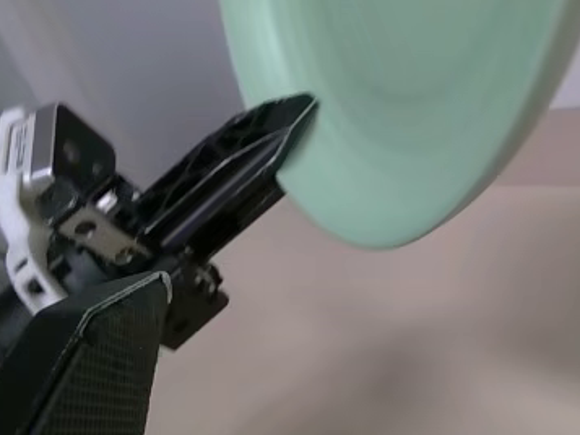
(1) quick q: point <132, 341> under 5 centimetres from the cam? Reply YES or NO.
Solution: NO
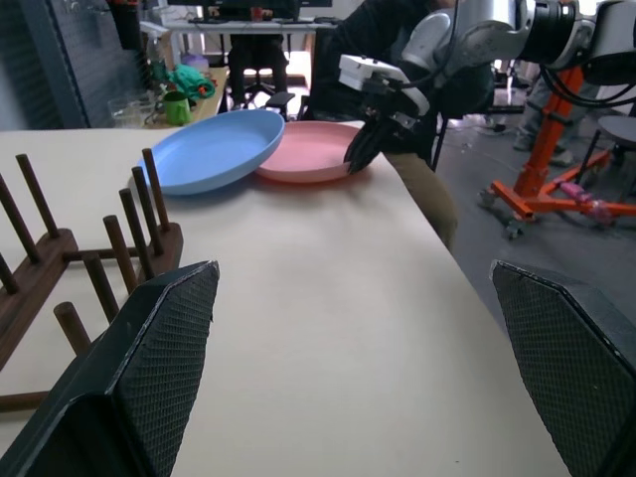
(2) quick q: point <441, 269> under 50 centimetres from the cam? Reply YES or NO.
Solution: YES
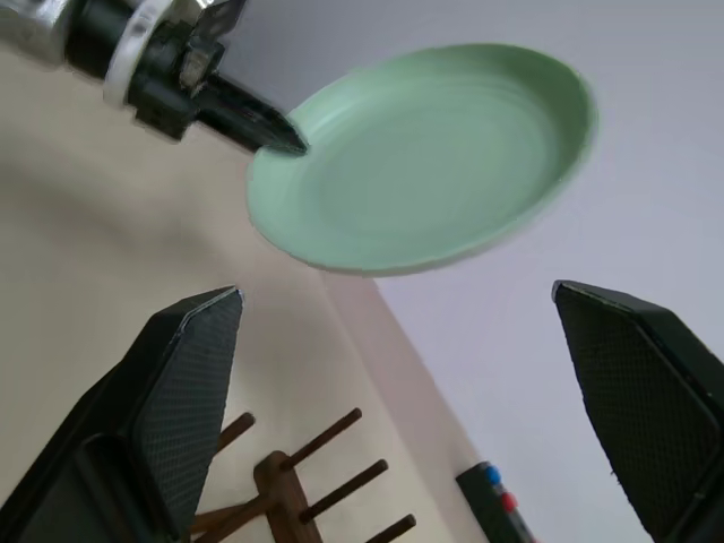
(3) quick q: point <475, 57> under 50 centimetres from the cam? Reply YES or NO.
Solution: YES
